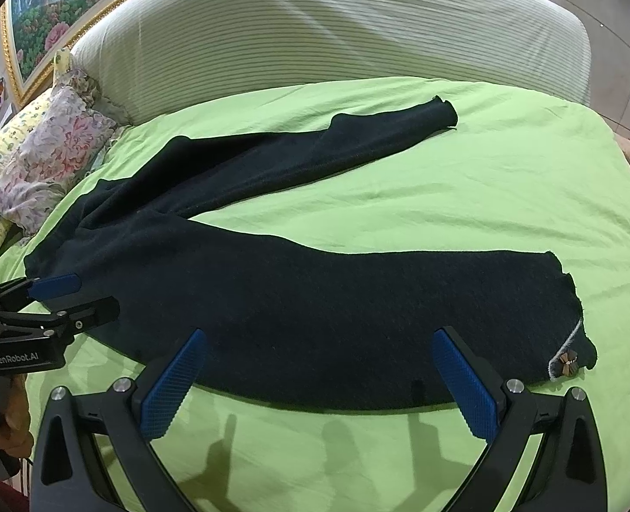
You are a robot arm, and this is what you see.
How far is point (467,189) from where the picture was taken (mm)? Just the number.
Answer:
244
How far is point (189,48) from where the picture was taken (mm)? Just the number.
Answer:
406
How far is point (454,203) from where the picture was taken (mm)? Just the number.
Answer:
237
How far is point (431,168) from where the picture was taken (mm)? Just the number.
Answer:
274
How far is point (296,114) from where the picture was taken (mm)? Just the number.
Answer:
384
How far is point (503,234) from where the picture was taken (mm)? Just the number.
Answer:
204
